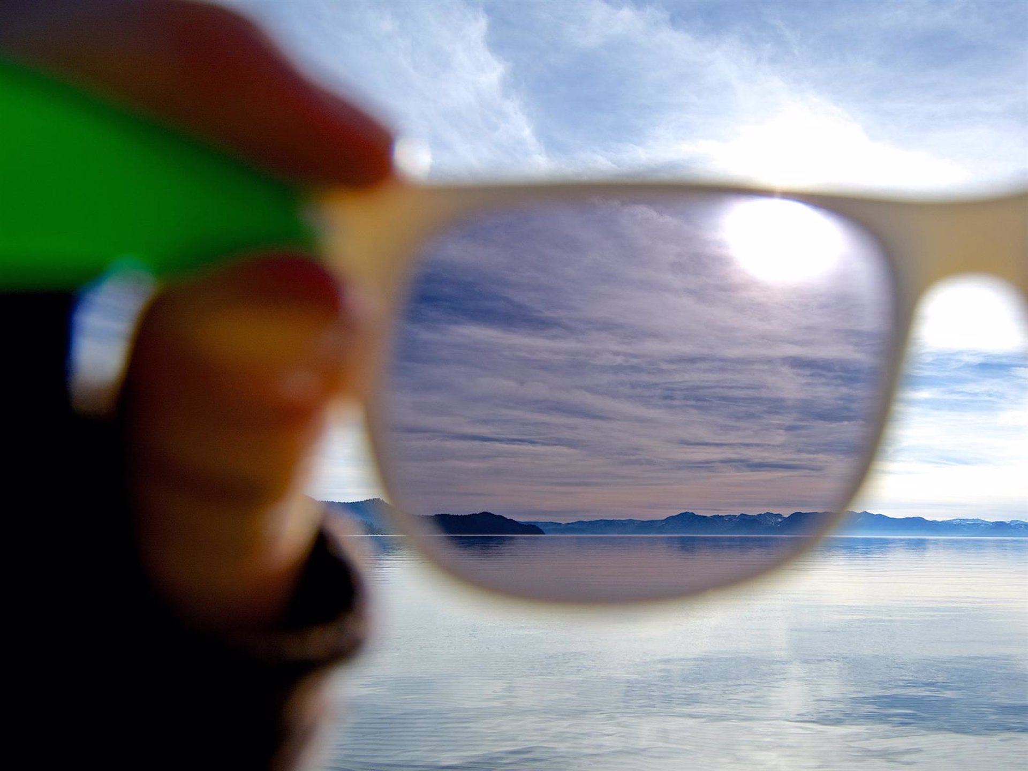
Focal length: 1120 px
Operator: I need the width of the tinted lens at <636, 392>. (in cm) Number only.
Robot: 5.3
Operator: What distance separates the tinted lens at <636, 392> from the camera? (in cm) Number only.
Robot: 11.5
